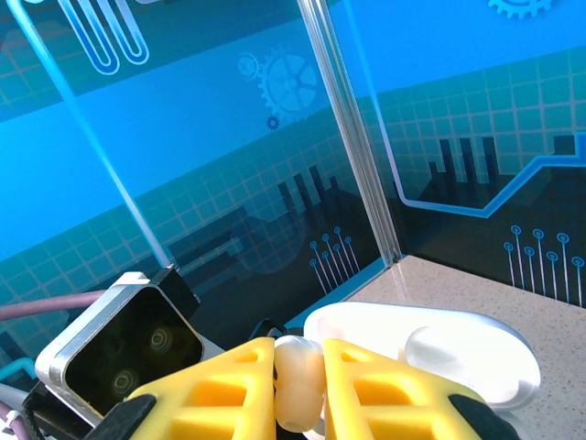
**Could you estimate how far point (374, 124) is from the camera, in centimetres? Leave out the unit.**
79.8

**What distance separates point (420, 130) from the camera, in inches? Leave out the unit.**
27.6

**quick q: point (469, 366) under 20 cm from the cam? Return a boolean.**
True

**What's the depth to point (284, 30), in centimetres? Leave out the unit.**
74.2

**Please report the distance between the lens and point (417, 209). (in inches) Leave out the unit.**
32.0

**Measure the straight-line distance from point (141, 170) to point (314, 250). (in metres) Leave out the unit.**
0.421

